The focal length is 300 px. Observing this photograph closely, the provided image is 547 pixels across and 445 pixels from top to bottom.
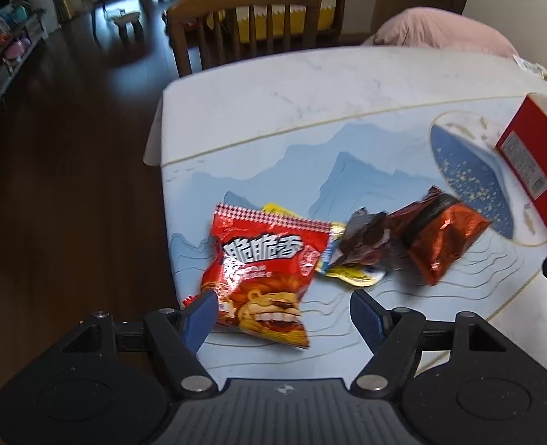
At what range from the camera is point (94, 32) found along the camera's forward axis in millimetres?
2307

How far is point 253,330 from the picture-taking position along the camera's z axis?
20.1 cm

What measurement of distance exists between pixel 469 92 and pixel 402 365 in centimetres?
56.7

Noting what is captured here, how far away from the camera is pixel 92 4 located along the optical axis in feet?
6.33

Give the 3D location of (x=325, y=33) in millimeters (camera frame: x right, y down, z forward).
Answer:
(349, -1313, 1762)

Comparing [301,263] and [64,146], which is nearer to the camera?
[301,263]

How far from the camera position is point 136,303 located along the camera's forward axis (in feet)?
3.18

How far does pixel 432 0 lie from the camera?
5.912 ft

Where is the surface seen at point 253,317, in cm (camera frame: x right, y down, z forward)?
(-1.4, 6.5, 19.9)

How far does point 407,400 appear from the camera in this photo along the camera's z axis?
5.0 centimetres

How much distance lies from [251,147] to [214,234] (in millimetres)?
129

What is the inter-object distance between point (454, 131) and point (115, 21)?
308.0 cm

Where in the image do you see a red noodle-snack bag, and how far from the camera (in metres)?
(266,273), 0.219 metres

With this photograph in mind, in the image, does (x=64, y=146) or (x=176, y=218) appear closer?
(x=176, y=218)

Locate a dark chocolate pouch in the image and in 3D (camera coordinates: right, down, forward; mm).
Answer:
[364, 239], at (69, 13, 219)

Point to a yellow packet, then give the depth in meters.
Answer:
(352, 273), 0.239 meters

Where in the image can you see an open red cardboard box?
(544, 173)

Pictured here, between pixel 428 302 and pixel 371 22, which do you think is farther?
pixel 371 22

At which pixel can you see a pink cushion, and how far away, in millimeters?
[444,31], 644 millimeters

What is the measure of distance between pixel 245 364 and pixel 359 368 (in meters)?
0.09

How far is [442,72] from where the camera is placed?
0.46m

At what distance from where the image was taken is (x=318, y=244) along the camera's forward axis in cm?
23.7

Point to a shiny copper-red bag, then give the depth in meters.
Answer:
[444, 239], 0.225 meters
